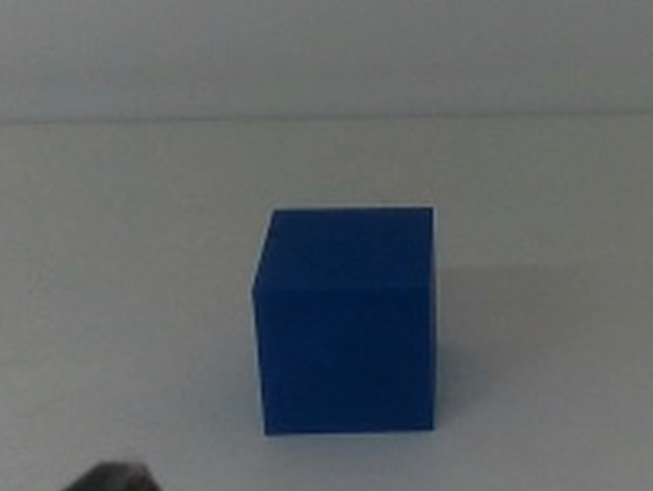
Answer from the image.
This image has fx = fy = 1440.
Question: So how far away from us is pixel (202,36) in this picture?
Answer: 0.649 meters

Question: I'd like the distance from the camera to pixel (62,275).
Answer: 0.534 meters

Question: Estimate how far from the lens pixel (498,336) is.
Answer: 0.476 meters

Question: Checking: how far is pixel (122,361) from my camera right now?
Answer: 0.478 meters

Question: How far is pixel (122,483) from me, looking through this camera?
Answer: 0.113 meters

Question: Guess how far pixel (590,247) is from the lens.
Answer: 0.529 meters

